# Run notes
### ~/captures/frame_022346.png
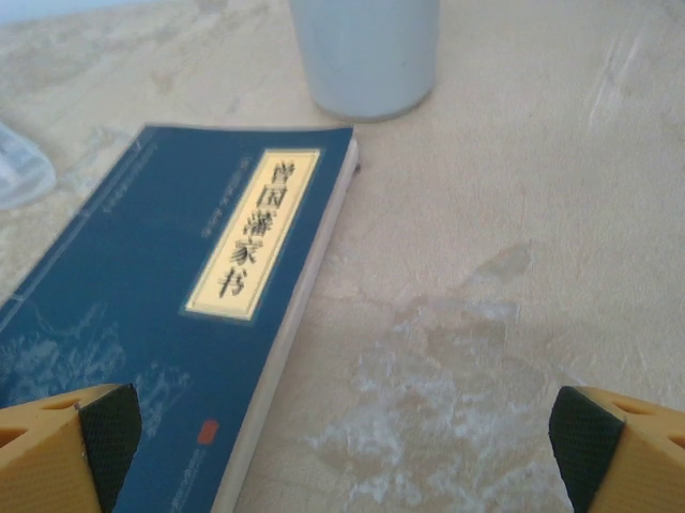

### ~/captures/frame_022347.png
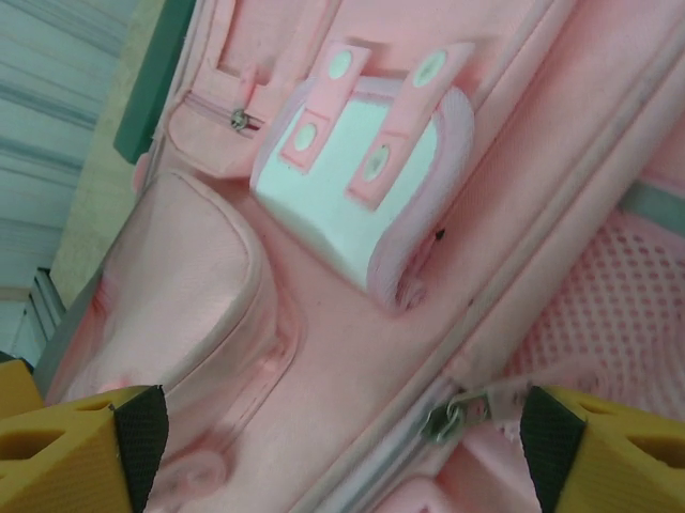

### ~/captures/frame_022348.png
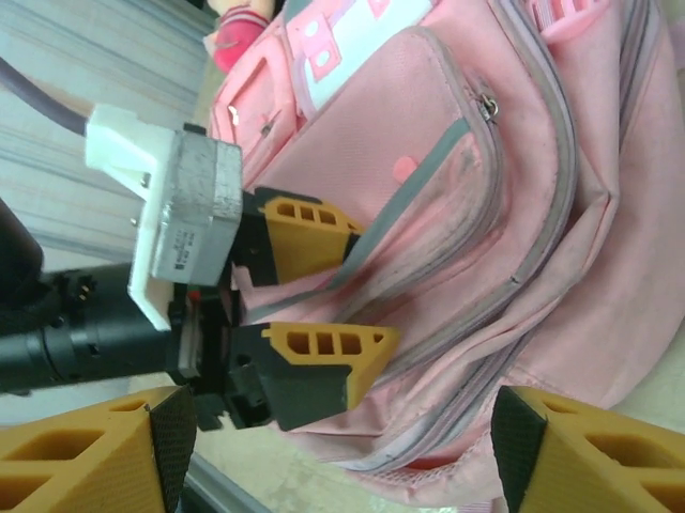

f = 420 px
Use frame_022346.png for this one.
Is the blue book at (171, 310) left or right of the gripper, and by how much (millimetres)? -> 68 millimetres to the left
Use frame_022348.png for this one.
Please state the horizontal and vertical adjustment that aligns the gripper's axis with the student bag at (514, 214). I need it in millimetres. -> 76 millimetres to the right, 4 millimetres up
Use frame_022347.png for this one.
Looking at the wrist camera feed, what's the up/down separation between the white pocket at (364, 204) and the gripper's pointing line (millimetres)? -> 26 millimetres up
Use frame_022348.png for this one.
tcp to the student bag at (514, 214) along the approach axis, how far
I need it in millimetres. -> 108 millimetres
